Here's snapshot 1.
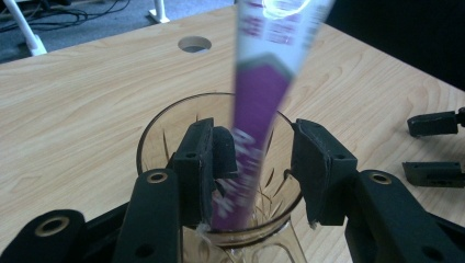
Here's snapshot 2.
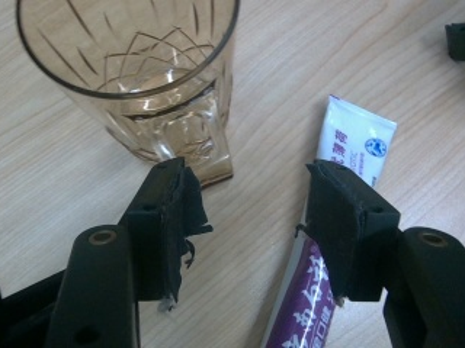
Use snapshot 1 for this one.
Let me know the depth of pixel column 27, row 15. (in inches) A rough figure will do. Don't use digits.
fifty-seven inches

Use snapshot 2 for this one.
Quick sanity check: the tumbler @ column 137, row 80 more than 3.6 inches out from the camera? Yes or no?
yes

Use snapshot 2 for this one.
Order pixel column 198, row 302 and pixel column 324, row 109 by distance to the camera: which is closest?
pixel column 198, row 302

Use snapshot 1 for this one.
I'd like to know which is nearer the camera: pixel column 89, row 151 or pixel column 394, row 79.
pixel column 89, row 151

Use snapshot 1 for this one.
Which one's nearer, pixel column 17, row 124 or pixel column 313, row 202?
pixel column 313, row 202

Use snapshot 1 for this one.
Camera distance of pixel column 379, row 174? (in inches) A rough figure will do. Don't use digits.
three inches

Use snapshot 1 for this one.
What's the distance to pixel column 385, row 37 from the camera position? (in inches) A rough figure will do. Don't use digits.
forty-two inches

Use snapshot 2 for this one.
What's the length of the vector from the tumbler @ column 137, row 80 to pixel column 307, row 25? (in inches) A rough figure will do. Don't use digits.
five inches

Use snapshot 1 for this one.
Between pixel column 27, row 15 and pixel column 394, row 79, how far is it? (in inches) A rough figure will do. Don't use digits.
seventy-seven inches

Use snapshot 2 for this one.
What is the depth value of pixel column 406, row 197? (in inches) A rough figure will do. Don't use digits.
eight inches

